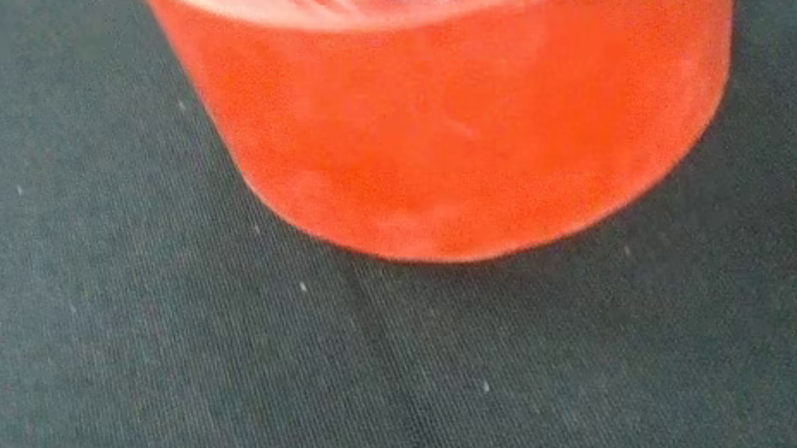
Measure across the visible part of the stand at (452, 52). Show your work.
Physical size ~ 8.5 cm
Endpoints: (180, 59), (729, 46)
Size in pixels = sqrt((729 - 180)**2 + (59 - 46)**2) = 549 px
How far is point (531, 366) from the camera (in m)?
0.153
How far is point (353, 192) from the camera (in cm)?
15.5
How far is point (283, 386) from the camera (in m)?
0.159
